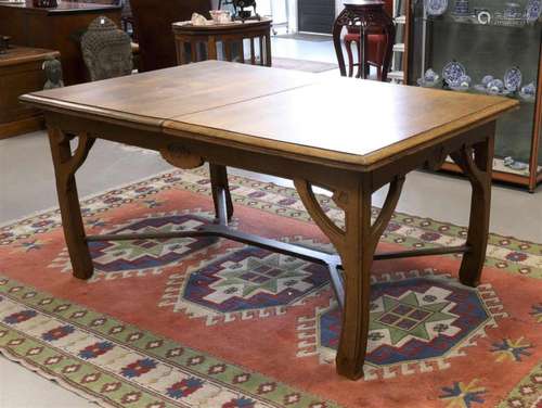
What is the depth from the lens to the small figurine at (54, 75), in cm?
559.0
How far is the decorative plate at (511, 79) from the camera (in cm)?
410.2
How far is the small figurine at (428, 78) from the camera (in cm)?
441.4
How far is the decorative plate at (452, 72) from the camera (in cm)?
433.6
